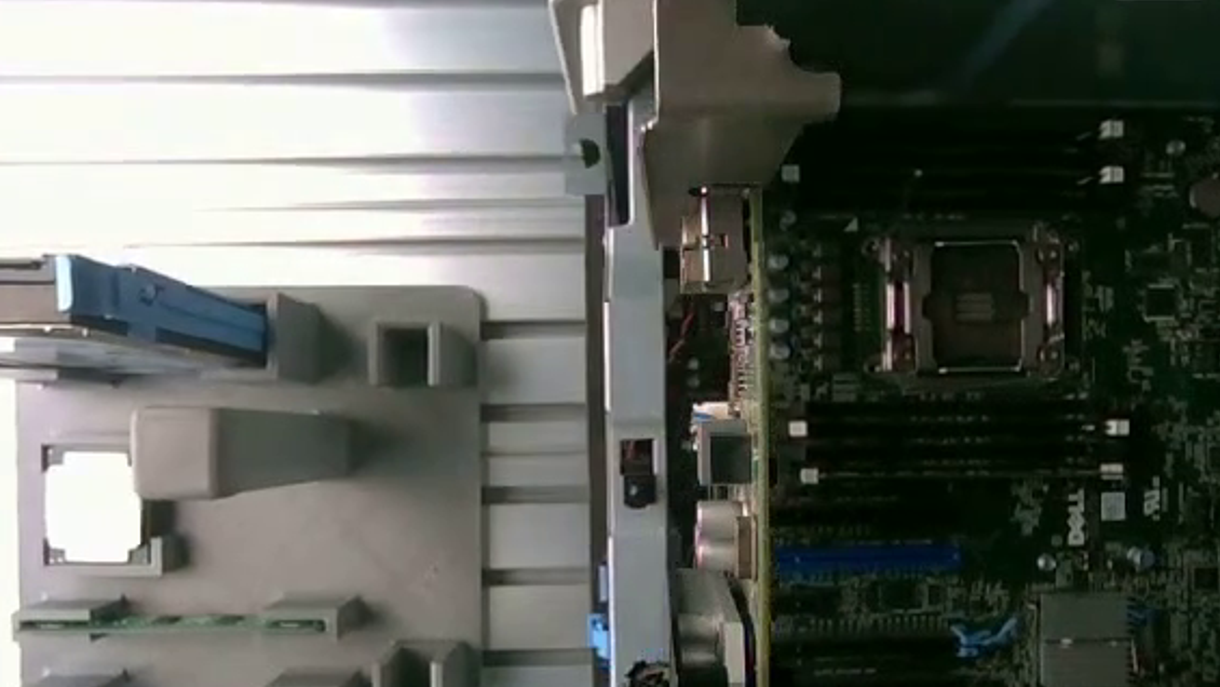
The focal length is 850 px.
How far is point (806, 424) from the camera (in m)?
0.38
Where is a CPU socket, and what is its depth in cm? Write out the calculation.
Pixel: (974, 290)
Edge pixels: (886, 301), (1063, 301)
Size in pixels = 1063 − 886 = 177 px
Physical size ≈ 8.4 cm
Depth = focal length × physical size ÷ size in pixels = 850 × 8.4 ÷ 177 = 40.3 cm
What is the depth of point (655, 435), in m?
0.24
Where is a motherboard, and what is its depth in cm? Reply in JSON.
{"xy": [994, 342], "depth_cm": 39.5}
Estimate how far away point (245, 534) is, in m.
0.40
